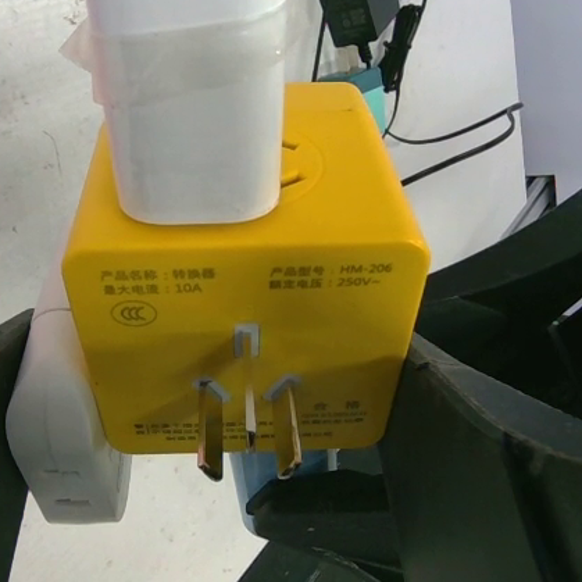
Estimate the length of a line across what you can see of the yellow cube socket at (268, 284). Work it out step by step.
Physical size ≈ 5.9 cm
Opposite edges: (77, 331), (426, 247)
Size in the image = √((426 − 77)² + (331 − 247)²) = 359 px
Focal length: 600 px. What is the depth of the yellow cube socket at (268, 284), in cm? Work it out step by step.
Depth = focal length × physical size ÷ size in the image = 600 × 5.9 ÷ 359 = 9.9 cm
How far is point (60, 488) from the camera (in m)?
0.120
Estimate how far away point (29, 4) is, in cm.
24.4
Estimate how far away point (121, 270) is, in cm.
9.4
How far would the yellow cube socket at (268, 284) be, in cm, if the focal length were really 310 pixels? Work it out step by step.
Depth = focal length × physical size ÷ size in the image = 310 × 5.9 ÷ 359 = 5.1 cm
